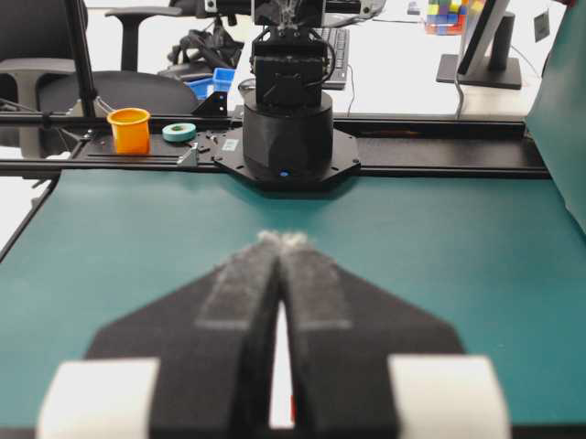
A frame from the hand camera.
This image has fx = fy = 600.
(1) What's the depth to the orange cup seen at (129,131)? No need to be exact. Use a full sentence.
Solution: The distance between the lens and the orange cup seen at (129,131) is 87 cm.
(2) Quick one: is the orange cup seen at (129,131) under 3 cm wide? Answer yes or no.
Solution: no
